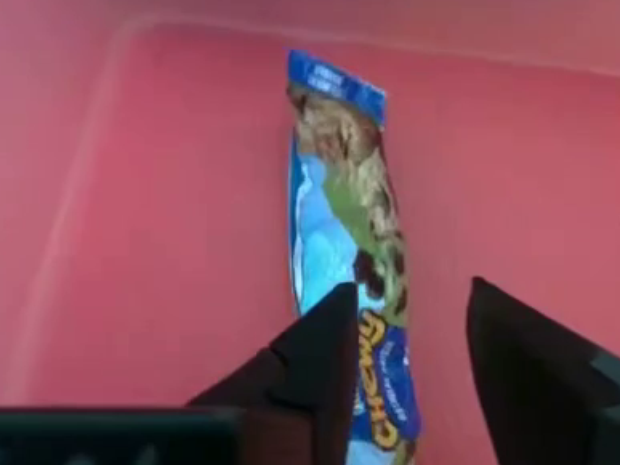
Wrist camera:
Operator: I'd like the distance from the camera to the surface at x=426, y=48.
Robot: ~8 inches
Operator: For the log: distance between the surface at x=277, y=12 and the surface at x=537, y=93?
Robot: ~4 inches
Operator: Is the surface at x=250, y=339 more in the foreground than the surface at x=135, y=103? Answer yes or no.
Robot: yes
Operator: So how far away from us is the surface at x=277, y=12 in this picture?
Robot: ~7 inches
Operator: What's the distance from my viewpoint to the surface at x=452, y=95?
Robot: ~7 inches
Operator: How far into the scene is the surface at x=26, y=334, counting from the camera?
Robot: ~6 inches
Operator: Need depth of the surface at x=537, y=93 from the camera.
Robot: ~8 inches
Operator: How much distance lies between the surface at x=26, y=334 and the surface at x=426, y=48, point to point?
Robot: ~6 inches
